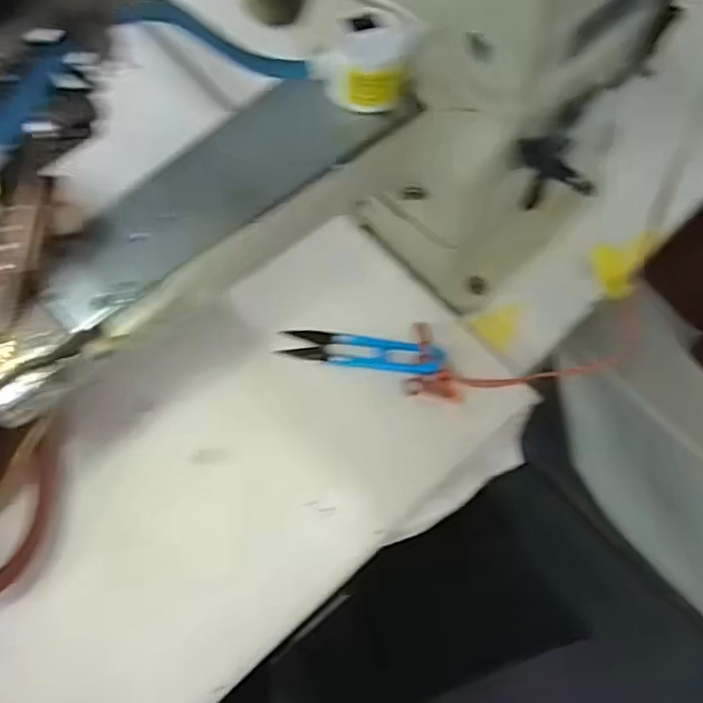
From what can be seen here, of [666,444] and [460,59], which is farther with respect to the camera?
[666,444]

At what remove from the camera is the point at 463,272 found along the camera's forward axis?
430 mm

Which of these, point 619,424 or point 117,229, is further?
point 619,424

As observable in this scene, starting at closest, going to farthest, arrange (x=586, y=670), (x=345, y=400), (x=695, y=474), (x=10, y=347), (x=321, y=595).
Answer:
(x=10, y=347), (x=321, y=595), (x=345, y=400), (x=586, y=670), (x=695, y=474)

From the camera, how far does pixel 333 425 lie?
381mm

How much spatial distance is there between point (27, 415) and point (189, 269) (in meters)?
0.091

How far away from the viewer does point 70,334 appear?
25.9 cm

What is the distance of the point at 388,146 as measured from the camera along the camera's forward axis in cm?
31.2

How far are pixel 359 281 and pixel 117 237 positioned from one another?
0.588 ft

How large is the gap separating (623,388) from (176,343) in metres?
0.464

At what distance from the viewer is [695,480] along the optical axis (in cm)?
65.8

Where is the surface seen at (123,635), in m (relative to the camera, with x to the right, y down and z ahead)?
(-0.123, 0.153, 0.344)

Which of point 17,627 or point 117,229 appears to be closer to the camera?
point 117,229

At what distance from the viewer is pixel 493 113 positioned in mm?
320

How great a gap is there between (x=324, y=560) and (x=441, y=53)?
27.1 cm

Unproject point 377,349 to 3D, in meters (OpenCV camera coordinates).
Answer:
(0.016, -0.001, 0.399)

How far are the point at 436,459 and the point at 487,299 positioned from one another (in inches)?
4.80

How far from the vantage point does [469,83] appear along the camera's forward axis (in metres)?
0.315

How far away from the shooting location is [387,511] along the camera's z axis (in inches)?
14.39

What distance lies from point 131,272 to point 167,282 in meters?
0.016

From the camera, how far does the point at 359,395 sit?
1.266 feet

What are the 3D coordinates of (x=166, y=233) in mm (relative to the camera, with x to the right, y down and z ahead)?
(-82, -52, 282)

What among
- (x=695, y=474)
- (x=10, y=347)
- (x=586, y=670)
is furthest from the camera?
(x=695, y=474)
